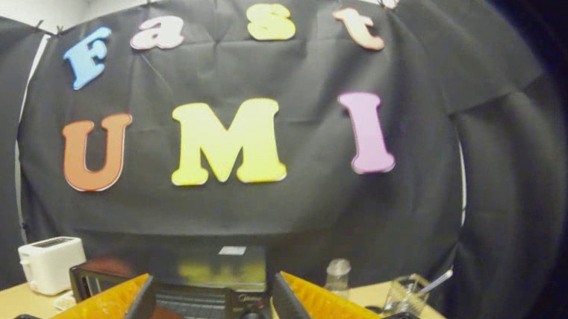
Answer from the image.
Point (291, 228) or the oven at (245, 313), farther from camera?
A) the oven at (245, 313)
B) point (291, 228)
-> B) point (291, 228)
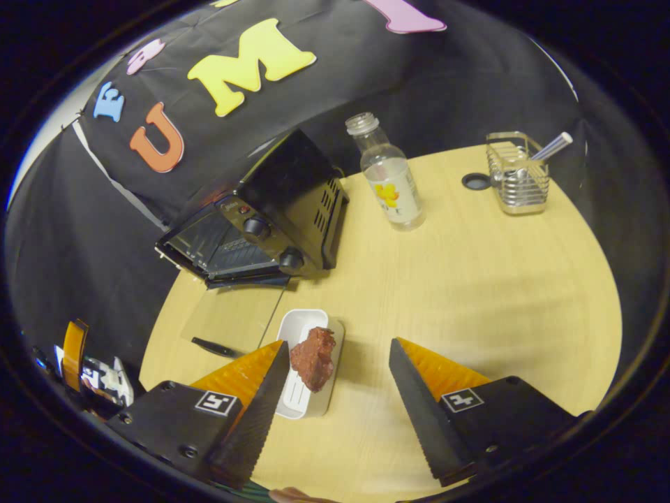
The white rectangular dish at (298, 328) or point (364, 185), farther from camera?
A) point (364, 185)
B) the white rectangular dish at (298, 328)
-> A) point (364, 185)
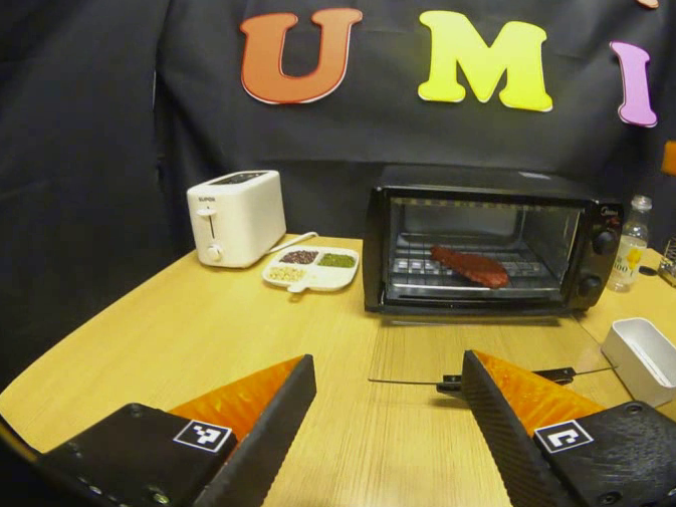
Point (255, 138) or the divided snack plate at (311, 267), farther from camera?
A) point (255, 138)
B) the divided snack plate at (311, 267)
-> A) point (255, 138)
